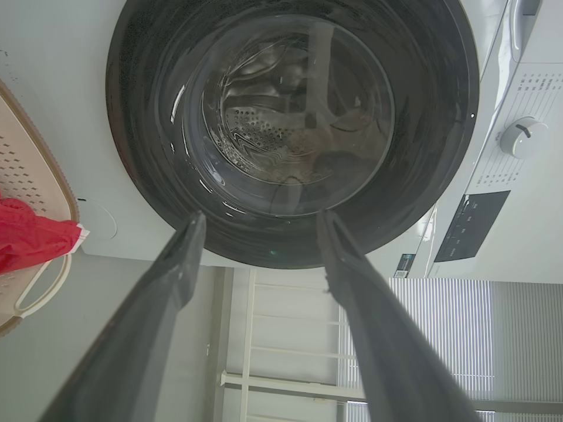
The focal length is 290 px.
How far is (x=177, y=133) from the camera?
1.416ft

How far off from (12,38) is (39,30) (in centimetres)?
5.2

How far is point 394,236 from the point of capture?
471mm

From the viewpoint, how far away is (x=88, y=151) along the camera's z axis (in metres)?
0.468

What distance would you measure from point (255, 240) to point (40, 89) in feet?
1.384

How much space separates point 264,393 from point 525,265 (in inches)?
76.44

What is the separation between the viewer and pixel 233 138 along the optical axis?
1.636 ft

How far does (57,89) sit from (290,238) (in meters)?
0.441

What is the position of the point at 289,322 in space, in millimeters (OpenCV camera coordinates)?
(52, 807, 2091)

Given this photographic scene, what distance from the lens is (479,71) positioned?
0.335 meters

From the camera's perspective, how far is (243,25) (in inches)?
14.45

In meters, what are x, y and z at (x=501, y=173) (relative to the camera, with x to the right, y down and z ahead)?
(0.347, -0.060, 0.458)

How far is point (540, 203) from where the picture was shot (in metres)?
0.505

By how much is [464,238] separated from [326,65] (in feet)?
1.295

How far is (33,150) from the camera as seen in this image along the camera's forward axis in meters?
0.374

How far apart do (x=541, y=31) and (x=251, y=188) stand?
46.2 centimetres

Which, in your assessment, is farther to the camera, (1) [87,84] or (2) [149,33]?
(1) [87,84]

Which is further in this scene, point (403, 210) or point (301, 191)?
point (301, 191)

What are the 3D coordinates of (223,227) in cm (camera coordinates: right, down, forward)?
(-10.4, 3.0, 50.2)

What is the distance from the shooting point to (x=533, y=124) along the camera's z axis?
0.400 metres
